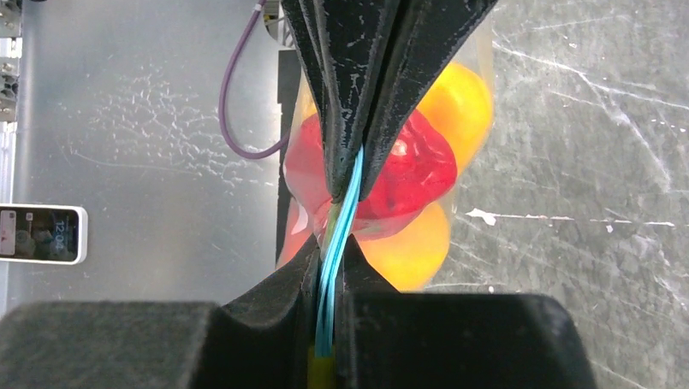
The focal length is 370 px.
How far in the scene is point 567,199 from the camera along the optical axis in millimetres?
404

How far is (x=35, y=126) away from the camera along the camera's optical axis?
1.677 feet

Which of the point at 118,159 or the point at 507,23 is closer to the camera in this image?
the point at 507,23

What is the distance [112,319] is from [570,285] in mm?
465

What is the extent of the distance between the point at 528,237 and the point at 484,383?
16.85 inches

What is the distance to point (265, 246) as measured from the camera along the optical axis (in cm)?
45.3

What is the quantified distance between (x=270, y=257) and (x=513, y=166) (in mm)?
302

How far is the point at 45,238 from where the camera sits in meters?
0.49

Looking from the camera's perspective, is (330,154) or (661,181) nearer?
(330,154)

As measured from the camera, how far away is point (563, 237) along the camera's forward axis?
404mm

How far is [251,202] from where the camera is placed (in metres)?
0.46

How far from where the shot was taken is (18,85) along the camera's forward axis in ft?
1.69

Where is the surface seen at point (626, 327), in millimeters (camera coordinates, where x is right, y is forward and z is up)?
(304, 392, -144)

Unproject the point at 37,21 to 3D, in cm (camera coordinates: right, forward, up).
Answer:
(-42.5, 51.3, 23.9)

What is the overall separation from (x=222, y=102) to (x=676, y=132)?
0.52 m

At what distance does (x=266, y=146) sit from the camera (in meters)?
0.45

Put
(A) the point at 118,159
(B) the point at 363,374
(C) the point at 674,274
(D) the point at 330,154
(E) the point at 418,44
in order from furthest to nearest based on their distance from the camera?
(A) the point at 118,159 > (C) the point at 674,274 > (D) the point at 330,154 > (E) the point at 418,44 > (B) the point at 363,374

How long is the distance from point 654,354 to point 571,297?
100 millimetres

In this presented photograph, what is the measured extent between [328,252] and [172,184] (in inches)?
16.59

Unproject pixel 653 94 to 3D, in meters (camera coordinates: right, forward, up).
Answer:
(0.333, 0.392, 0.108)

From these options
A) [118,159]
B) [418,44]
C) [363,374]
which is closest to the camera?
[363,374]

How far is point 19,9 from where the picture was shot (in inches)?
20.24

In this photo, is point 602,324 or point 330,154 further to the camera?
point 602,324
